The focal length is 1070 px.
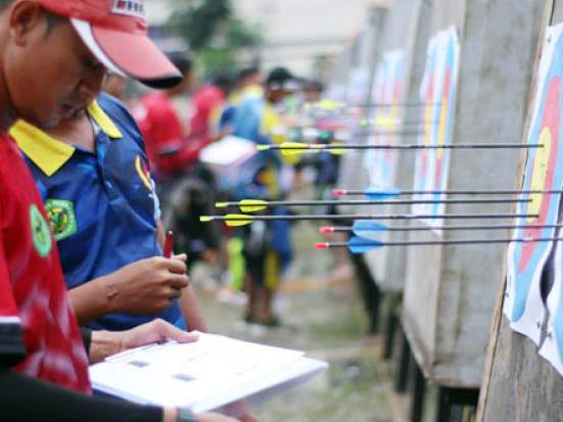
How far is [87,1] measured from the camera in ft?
5.40

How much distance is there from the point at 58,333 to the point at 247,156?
5096 mm

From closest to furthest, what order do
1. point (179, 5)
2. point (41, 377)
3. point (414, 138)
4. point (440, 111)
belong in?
point (41, 377), point (440, 111), point (414, 138), point (179, 5)

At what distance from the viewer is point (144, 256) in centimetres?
244

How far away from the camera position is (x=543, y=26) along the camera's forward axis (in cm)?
249

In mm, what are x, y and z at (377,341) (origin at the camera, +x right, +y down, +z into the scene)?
(615, 838, 6896)

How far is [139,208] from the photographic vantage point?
2.49 meters

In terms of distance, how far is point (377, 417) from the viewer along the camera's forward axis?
5.34 metres

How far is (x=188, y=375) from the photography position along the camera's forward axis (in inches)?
75.4

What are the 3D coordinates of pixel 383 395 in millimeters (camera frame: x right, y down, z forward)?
(541, 979, 5706)

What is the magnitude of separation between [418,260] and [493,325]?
1.43 metres

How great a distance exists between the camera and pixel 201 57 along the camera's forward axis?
2336 centimetres

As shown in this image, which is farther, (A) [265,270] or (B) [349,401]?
(A) [265,270]

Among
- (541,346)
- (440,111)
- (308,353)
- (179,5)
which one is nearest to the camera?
(541,346)

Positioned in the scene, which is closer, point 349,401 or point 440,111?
point 440,111

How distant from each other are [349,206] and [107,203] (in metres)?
4.67

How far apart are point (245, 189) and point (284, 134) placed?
1852 millimetres

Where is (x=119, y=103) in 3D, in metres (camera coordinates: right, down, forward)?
(-0.41, -0.27, 2.70)

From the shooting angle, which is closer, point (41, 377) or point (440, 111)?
point (41, 377)

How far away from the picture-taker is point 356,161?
777cm

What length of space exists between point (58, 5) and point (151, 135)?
17.4 ft

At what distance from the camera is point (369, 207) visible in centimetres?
542

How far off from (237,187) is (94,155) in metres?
4.83
